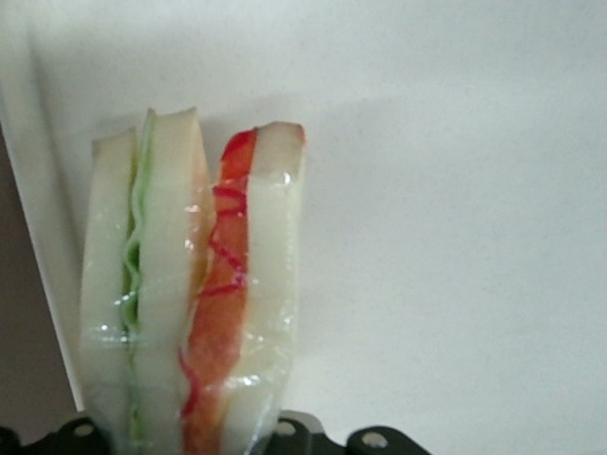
Input: pointing at the cream tray located at column 451, row 158: required horizontal and vertical move
(Unit: inches)
Output: For a straight-on approach to the cream tray located at column 451, row 158, shift the end effector 3.5 inches to the right and 2.7 inches up.
Input: Please report the distance between the fingertips and the sandwich located at column 188, row 293. (Unit: inches)
Output: The straight-line distance between the gripper tips and the sandwich located at column 188, row 293 is 2.5 inches.
Input: How far in the gripper's pointing direction does the cream tray located at column 451, row 158 lie beyond the fingertips, in inches?
Output: The fingertips would draw even with the cream tray located at column 451, row 158 after a forward move of 1.3 inches.
